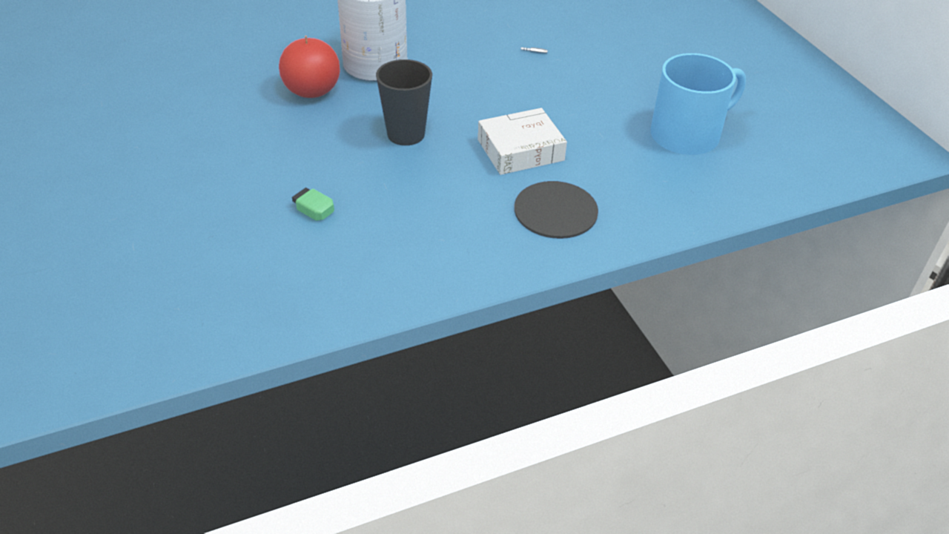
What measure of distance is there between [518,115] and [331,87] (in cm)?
24.1

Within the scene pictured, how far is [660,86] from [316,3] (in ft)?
1.790

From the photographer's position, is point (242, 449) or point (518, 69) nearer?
point (518, 69)

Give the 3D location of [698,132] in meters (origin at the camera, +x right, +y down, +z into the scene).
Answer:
(0.264, -0.158, 1.072)

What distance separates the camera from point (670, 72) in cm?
109.9

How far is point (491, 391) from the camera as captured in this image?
6.195 feet

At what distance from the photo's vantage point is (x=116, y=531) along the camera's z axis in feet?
5.380

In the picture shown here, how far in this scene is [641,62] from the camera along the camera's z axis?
48.82 inches

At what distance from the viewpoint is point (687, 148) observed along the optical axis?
3.574 ft

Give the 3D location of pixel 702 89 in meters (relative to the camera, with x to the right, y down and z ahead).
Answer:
(0.281, -0.219, 1.121)

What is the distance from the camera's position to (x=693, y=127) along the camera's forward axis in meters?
1.068

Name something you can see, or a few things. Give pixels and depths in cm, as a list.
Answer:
- box [521,141]: 105.7 cm
- plug [313,204]: 98.8 cm

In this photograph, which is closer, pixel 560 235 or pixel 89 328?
pixel 89 328

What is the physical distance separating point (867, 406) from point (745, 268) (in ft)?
3.595

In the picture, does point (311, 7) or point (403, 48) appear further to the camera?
point (311, 7)

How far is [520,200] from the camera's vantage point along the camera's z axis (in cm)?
102.0

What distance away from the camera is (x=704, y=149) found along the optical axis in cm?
109.4

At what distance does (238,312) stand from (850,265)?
2.940 ft
